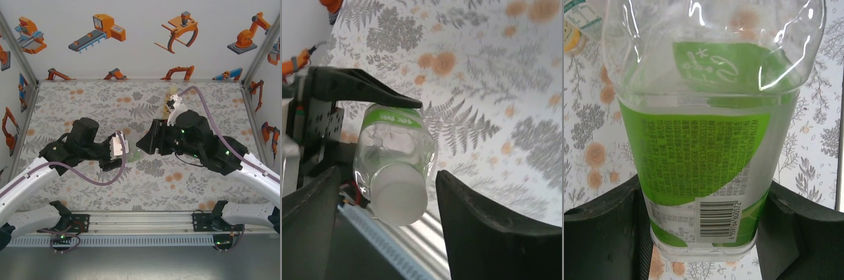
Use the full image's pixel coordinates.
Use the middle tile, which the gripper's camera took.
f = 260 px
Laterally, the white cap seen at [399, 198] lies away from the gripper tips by 0.007m to the right.
